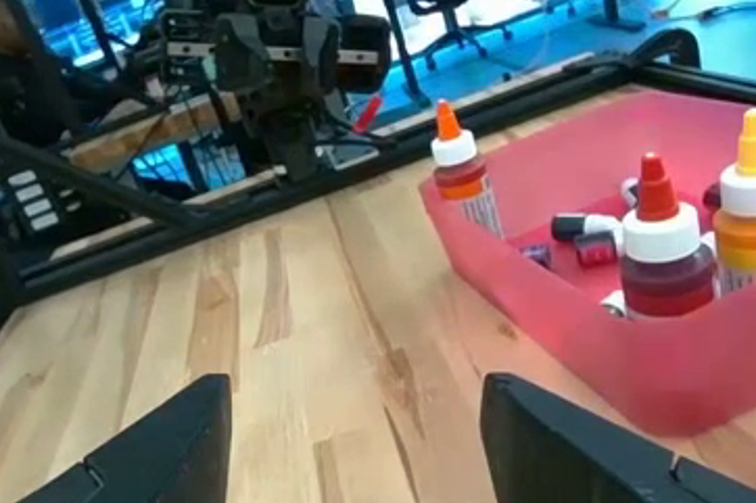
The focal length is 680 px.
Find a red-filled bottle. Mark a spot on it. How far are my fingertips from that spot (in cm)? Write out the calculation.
Where the fingertips would meet: pixel (374, 416), depth ≈ 10.9 cm
Red-filled bottle: pixel (669, 264), depth ≈ 27.6 cm
Ahead = object depth - fingertip depth = 27.6 - 10.9 = 16.7 cm
Right of the fingertips ≈ 13.7 cm
Down from the fingertips ≈ -3.3 cm
Straight-line distance = √(ahead² + right² + down²) = √(16.7² + 13.7² + (-3.3)²) = 21.9 cm
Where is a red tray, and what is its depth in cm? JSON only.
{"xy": [688, 370], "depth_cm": 27.0}
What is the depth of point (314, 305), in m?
0.522
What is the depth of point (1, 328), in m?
0.741
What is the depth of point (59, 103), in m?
1.797
